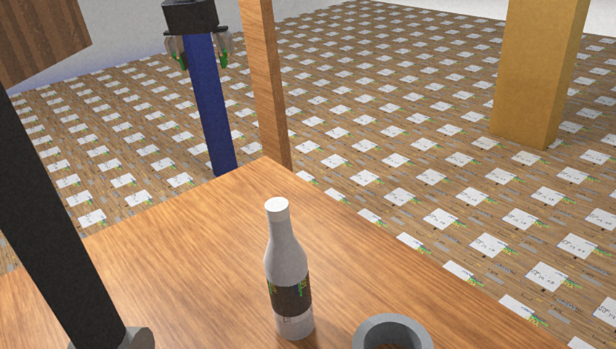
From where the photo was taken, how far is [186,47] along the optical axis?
213.6cm

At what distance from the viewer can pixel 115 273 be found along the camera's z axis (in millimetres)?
805

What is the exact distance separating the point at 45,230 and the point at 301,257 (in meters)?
0.305

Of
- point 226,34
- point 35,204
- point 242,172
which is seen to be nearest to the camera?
point 35,204

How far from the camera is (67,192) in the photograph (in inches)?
100.98

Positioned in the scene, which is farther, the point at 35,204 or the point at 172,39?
the point at 172,39

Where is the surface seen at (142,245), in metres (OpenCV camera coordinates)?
(-0.326, 0.140, 0.864)

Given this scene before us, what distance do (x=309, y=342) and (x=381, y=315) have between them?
0.115 metres

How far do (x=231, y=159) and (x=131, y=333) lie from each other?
200.9 centimetres

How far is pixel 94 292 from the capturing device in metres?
0.451

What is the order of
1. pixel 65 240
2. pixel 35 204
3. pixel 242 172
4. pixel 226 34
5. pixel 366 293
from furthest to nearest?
pixel 242 172 > pixel 226 34 > pixel 366 293 > pixel 65 240 > pixel 35 204

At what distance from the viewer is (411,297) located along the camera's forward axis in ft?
2.299

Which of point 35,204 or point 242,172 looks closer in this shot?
point 35,204

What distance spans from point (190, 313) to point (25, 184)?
0.410m

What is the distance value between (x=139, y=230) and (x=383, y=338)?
0.548 meters

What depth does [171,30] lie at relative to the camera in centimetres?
77.4

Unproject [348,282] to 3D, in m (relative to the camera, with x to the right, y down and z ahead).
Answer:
(0.068, 0.181, 0.738)

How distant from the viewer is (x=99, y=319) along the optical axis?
1.519 ft

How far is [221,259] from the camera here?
0.810 metres

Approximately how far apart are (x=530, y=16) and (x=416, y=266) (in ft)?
6.606

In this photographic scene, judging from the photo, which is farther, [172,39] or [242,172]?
[242,172]

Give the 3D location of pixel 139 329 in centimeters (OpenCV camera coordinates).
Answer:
(-20.0, 18.2, 51.9)

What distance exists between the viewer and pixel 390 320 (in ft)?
2.000
